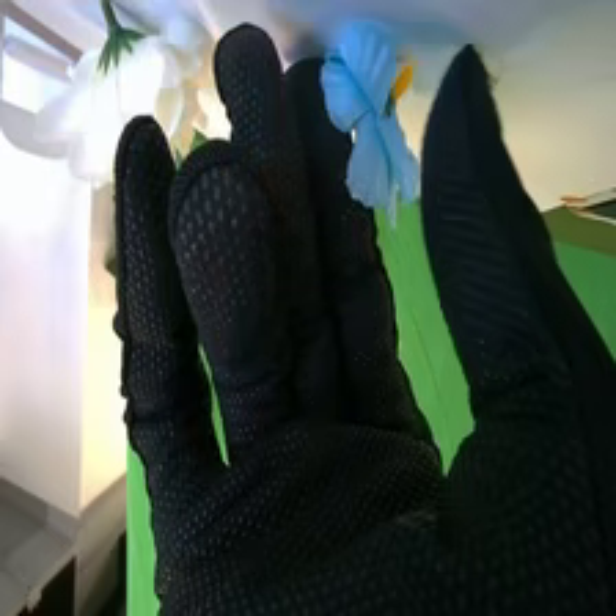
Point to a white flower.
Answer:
(125, 111)

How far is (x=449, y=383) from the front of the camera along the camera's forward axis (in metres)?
0.63

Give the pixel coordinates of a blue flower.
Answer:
[364, 111]
